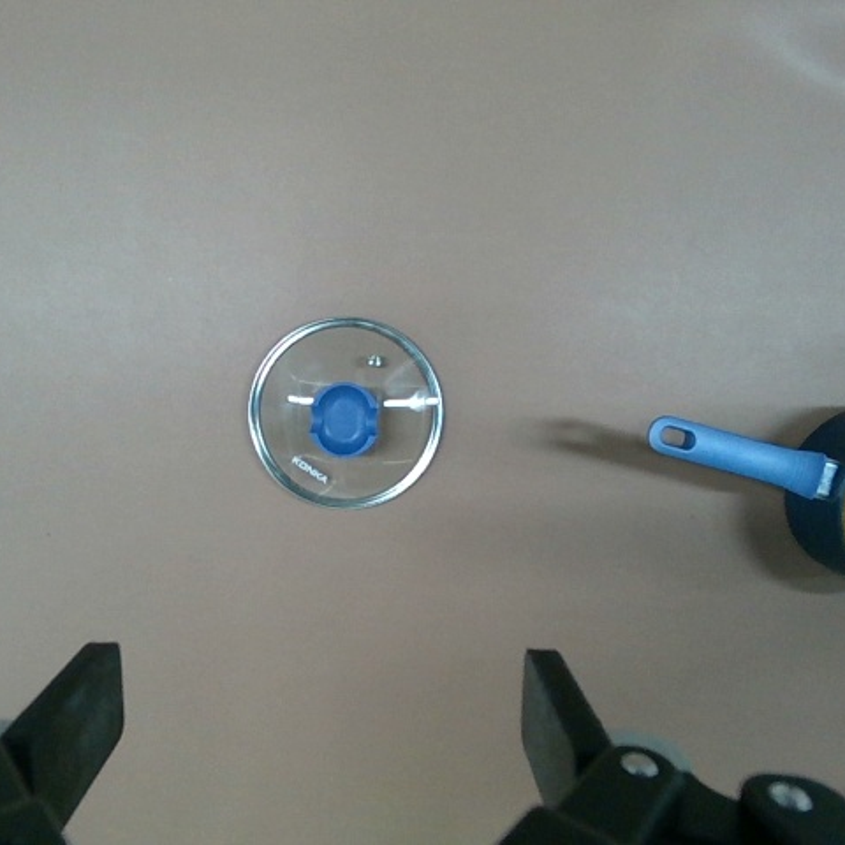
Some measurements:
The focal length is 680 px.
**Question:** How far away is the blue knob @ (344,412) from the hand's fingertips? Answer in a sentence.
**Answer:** Distance from the claw tips to the blue knob @ (344,412) is estimated at 40.2 centimetres.

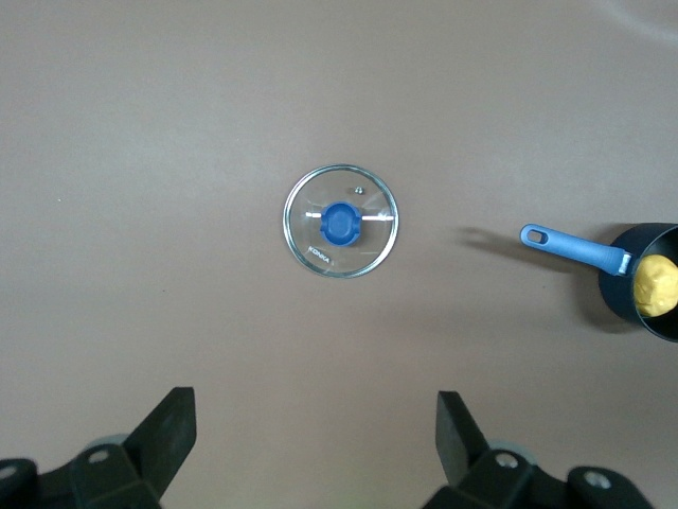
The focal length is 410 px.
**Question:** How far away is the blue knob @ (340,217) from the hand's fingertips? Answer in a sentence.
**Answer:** Distance from the claw tips to the blue knob @ (340,217) is estimated at 42.2 centimetres.

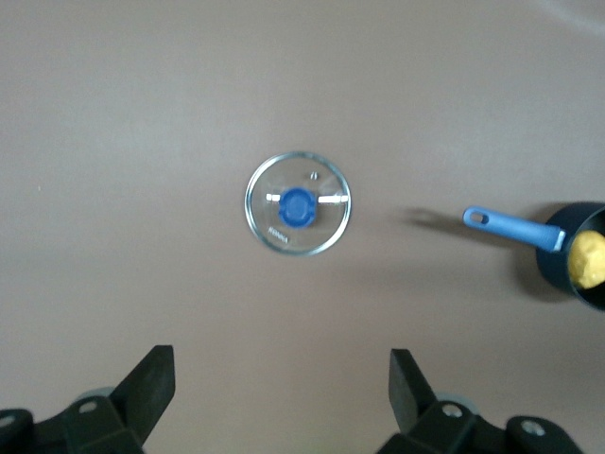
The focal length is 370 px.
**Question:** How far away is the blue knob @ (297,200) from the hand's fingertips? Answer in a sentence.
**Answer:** Distance from the claw tips to the blue knob @ (297,200) is estimated at 40.1 centimetres.

